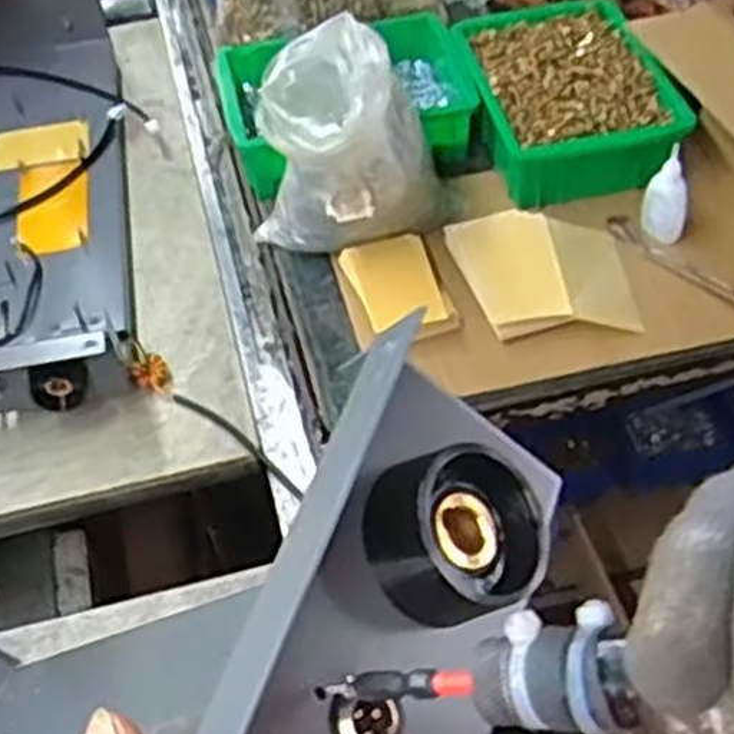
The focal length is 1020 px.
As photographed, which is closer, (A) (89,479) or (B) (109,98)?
(A) (89,479)

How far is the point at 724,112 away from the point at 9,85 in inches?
31.27

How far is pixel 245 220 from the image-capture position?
1.06m

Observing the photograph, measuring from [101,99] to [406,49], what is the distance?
35.3 centimetres

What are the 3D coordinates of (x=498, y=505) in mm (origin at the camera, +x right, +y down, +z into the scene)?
(37, 39, 284)

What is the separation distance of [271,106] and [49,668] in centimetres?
47.8

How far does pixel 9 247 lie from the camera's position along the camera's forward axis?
100.6 cm

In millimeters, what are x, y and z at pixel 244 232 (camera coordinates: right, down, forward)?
(-125, -136, 1044)

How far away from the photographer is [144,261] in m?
1.01

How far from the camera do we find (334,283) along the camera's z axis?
0.96m

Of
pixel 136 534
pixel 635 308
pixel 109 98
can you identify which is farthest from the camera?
pixel 136 534

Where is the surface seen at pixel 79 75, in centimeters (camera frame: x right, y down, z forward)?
(-33.9, -34.3, 121.8)

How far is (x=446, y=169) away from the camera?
109.4 centimetres

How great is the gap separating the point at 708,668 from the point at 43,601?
39.07 inches

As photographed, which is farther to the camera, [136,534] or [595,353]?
[136,534]

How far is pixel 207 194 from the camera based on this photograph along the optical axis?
3.565 ft

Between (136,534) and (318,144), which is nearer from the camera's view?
(318,144)

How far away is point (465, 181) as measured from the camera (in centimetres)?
106.5

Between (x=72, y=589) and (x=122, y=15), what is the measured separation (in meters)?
0.77

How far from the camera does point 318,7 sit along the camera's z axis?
1113 mm

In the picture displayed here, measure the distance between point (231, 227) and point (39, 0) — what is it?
0.37 m

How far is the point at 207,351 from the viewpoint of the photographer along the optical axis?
93.6 centimetres

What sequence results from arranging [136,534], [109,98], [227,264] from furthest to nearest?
1. [136,534]
2. [109,98]
3. [227,264]
